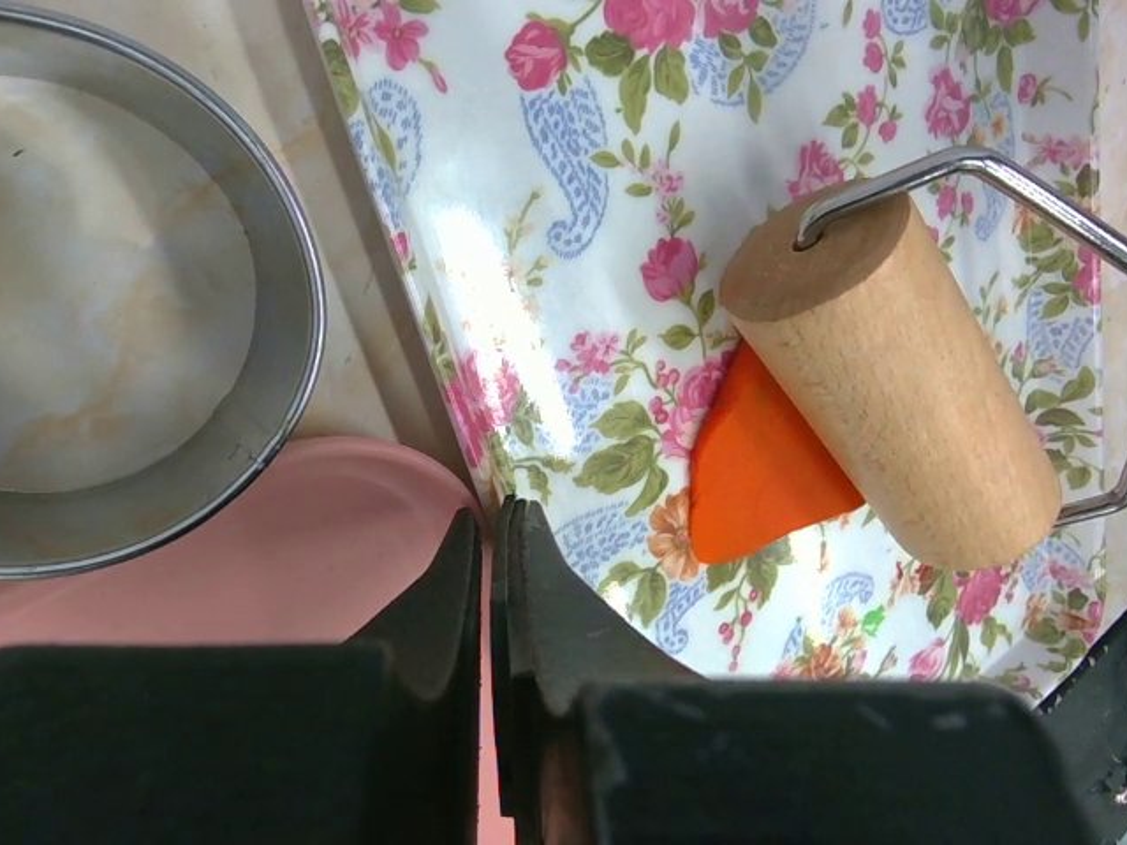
Operator: Taking x to grow rightward, would the offset dx = x_centre - x_object for the wooden roller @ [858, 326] be negative or positive?
Robot: negative
Operator: Suppose you trimmed away the right half of the picture. Would most of the wooden roller remain?
Robot: no
